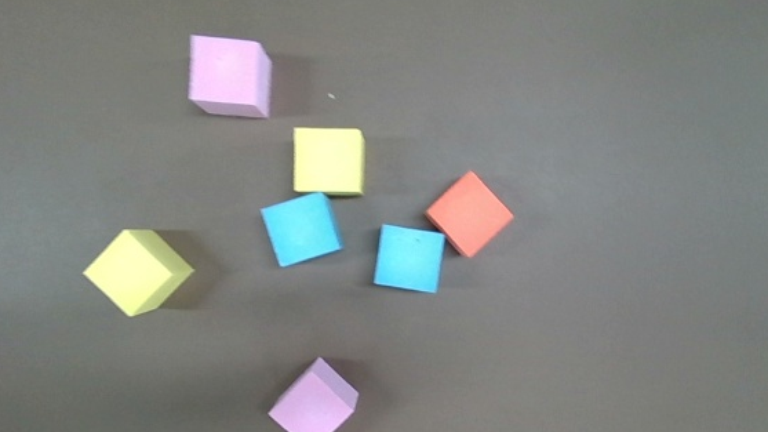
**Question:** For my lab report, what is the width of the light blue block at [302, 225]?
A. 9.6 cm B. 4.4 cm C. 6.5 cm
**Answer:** C.

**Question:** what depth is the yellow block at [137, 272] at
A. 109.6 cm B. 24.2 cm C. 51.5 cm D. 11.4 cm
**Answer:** C.

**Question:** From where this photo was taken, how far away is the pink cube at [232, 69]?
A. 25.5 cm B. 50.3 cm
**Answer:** B.

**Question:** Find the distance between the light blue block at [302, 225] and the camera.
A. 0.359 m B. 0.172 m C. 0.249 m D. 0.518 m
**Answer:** D.

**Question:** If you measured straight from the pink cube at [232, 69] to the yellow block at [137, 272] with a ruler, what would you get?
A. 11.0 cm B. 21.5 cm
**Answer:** B.

